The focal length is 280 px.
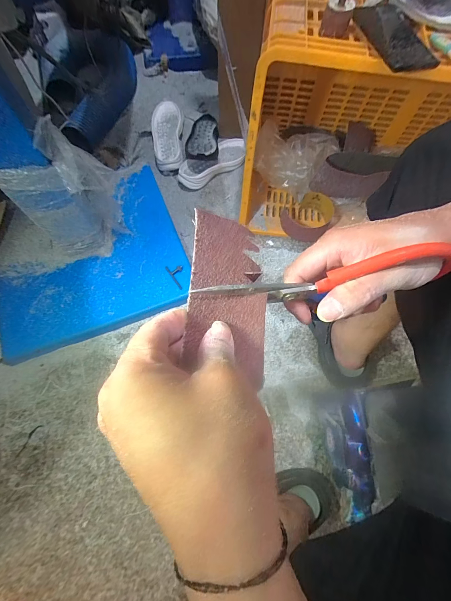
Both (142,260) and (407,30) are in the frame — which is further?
(142,260)

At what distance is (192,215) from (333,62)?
54.3cm

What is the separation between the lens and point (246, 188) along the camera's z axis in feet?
2.24

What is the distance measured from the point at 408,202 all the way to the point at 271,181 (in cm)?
50.9

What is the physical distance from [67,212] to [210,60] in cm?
98.6

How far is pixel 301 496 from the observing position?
56.8 centimetres

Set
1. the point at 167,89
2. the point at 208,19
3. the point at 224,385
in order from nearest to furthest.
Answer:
the point at 224,385, the point at 208,19, the point at 167,89

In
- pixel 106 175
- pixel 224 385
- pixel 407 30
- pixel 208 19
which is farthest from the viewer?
pixel 208 19

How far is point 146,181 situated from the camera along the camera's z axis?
0.87m

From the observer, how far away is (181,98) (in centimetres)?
108.0

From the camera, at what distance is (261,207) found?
0.88 m

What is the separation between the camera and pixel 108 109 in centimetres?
96.5

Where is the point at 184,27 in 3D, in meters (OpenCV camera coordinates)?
(-0.170, -1.126, 1.145)

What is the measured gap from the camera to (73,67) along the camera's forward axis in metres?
1.05

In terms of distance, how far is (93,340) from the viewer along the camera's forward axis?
0.71 meters

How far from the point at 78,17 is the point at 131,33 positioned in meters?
0.17

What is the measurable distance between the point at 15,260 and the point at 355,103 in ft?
3.55

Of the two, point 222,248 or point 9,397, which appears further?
point 9,397

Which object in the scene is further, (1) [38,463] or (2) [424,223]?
(1) [38,463]

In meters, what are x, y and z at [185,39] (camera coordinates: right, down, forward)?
(-0.162, -1.055, 1.124)

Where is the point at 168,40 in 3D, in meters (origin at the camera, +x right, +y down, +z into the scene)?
(-0.229, -1.042, 1.114)

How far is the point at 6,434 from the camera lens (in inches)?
24.85

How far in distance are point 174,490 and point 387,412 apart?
0.43m
